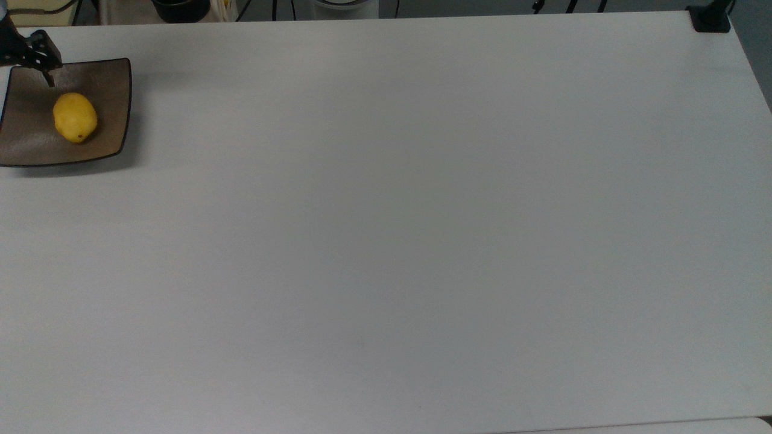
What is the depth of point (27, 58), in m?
0.827
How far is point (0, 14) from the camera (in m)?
0.720
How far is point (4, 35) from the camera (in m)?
0.750
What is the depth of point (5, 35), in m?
0.750
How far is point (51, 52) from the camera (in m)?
0.820
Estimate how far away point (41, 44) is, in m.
0.801
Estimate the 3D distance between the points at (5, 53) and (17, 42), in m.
0.025
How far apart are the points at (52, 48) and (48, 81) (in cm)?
6.3
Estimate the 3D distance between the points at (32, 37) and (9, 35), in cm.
4.4
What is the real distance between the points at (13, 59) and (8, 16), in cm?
7.1
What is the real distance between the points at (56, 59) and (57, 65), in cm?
1.1
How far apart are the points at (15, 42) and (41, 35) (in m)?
0.036
